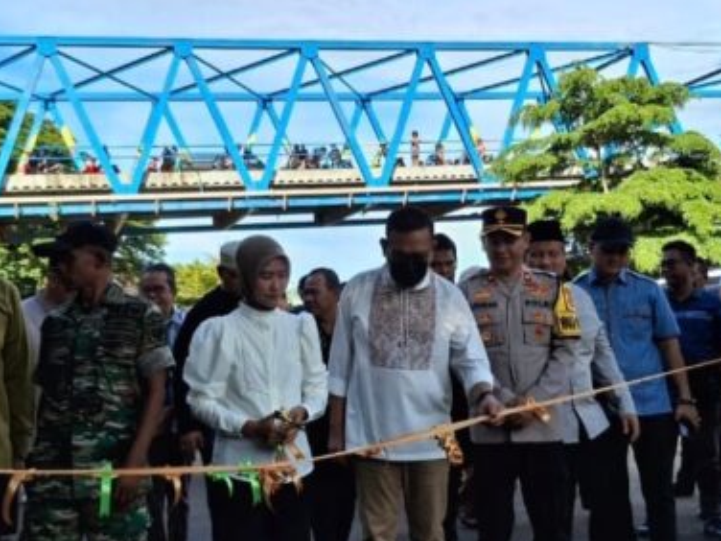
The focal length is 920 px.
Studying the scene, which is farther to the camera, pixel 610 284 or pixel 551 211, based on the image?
pixel 551 211

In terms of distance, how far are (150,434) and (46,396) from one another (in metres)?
0.38

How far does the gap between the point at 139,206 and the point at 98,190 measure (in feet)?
5.32

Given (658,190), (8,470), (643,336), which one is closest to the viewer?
(8,470)

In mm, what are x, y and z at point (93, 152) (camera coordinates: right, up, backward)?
(-7991, 3513, -27698)

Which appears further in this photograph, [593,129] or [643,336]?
[593,129]

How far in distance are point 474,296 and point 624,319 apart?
95 centimetres

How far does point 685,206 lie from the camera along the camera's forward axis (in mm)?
17650

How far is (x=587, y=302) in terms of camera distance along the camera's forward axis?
12.6ft

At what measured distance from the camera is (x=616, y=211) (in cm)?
1721

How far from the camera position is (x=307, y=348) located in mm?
3306

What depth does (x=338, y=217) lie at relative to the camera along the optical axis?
30.6 m

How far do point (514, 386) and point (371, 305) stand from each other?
689 millimetres

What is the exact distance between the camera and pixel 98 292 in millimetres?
3167

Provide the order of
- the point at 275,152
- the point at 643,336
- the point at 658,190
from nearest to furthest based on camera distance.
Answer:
the point at 643,336 < the point at 658,190 < the point at 275,152

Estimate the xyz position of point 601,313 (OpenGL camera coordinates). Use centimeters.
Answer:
(115, -21, -438)

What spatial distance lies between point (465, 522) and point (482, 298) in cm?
247

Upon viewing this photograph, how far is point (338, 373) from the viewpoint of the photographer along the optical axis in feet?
11.6

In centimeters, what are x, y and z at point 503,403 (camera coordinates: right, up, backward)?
(55, -52, -356)

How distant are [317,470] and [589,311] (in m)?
1.34

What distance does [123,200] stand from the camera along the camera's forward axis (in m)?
27.3

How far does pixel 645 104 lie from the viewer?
1808 cm

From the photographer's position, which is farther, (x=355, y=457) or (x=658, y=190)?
(x=658, y=190)
